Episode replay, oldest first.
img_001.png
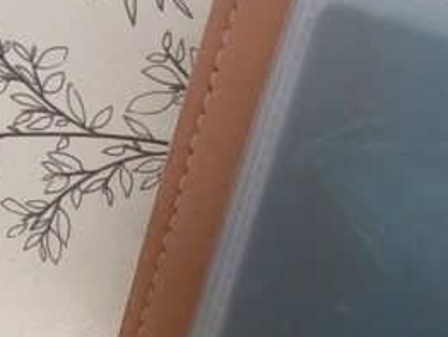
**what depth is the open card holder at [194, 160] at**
10.0 cm

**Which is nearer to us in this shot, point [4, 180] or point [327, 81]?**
Point [327, 81]

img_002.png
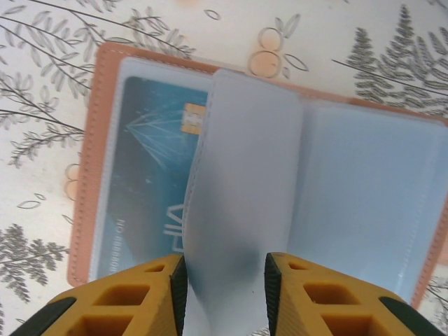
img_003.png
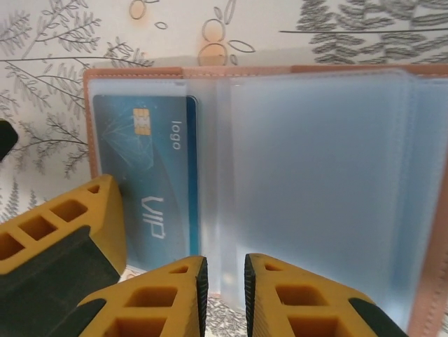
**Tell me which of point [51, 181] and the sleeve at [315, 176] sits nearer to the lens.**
The sleeve at [315, 176]

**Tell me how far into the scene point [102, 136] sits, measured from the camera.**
12.8 cm

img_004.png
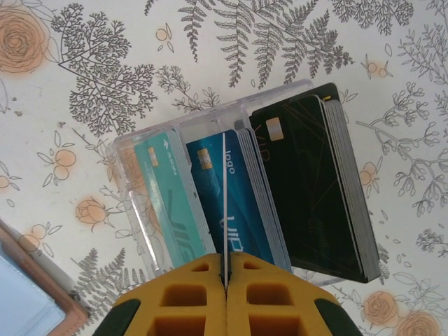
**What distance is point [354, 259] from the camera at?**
12.5 cm

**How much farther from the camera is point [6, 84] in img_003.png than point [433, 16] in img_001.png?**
8.4 cm

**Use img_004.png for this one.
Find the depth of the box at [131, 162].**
18.3 cm

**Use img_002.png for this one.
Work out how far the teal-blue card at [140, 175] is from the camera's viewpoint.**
10.9 cm

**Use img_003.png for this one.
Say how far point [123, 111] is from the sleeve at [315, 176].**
8.4 cm

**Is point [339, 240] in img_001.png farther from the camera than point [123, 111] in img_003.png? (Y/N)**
N

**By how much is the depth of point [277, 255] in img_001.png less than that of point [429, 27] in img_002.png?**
2.1 cm

